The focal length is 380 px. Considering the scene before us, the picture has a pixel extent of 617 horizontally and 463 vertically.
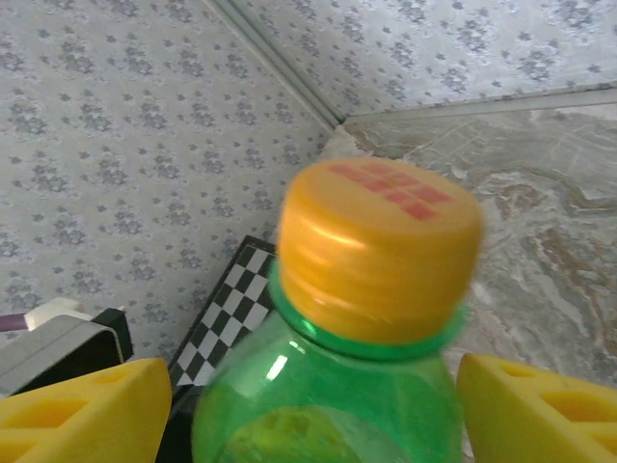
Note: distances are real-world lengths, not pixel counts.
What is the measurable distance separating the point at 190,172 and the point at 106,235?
6.97 inches

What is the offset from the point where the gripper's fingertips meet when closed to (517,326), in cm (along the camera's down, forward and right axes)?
(5.6, 26.7, 19.9)

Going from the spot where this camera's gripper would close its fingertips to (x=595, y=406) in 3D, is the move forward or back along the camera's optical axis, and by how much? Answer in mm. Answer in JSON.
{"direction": "back", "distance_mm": 25}

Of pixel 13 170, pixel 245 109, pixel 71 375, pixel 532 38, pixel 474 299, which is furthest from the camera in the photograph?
pixel 245 109

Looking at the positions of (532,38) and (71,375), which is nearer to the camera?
(71,375)

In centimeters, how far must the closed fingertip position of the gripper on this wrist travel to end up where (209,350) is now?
56.3

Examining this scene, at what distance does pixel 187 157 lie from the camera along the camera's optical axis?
67.4 cm

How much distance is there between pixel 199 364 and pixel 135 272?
7.65 inches

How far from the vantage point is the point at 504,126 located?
495 millimetres

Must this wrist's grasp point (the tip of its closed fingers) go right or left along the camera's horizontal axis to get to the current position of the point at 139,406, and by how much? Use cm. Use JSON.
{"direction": "left", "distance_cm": 3.7}

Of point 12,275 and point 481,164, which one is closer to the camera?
point 481,164

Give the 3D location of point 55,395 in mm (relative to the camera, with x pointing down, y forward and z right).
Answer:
(31, 71, -49)

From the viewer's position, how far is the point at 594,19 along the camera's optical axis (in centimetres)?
38.6

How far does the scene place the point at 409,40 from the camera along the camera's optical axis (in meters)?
0.54

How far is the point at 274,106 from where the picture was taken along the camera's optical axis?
756 millimetres

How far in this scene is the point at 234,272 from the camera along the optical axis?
26.89 inches

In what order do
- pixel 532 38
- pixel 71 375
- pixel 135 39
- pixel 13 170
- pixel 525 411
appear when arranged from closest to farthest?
pixel 525 411 → pixel 71 375 → pixel 532 38 → pixel 13 170 → pixel 135 39

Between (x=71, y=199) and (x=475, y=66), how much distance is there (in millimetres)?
628

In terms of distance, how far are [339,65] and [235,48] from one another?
194 mm

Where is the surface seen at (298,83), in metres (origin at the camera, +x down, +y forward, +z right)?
(-0.300, 0.759, -0.023)

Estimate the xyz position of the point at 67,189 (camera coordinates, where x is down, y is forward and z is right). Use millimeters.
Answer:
(-65, 574, -372)

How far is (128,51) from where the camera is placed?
59.1 cm

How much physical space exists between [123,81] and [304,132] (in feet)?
1.17

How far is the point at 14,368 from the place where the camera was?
11.4cm

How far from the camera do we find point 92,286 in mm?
616

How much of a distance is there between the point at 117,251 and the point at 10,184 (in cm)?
17.4

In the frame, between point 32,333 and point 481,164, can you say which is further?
point 481,164
